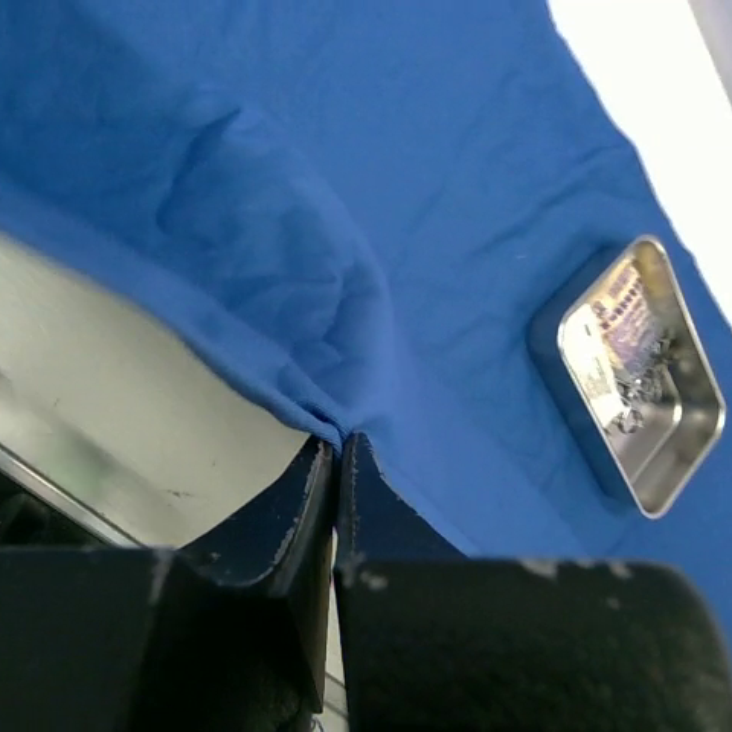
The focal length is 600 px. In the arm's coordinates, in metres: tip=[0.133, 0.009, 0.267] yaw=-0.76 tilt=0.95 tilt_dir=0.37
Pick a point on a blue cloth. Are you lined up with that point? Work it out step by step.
Blue cloth: at (345, 194)
Where the gripper would land, going straight down: (149, 378)
Offset right in the image ≈ 0.133 m
Offset up in the image ≈ 0.126 m
Image right, in the arm's axes = (cos(yaw), sin(yaw)) = (cos(-0.76), sin(-0.76)) = (0.725, -0.689)
Image up, in the arm's axes = (-sin(yaw), cos(yaw)) = (0.689, 0.725)
Move = offset right * image right + offset up * image up = 0.133 * (0.725, -0.689) + 0.126 * (0.689, 0.725) = (0.183, 0.000) m
Target = tip + move = (0.133, 0.009) + (0.183, 0.000) = (0.316, 0.009) m
Distance to move = sqrt(0.183^2 + 0.000^2) = 0.183 m
Lined up (within 0.02 m)? 0.183 >= 0.02, so no
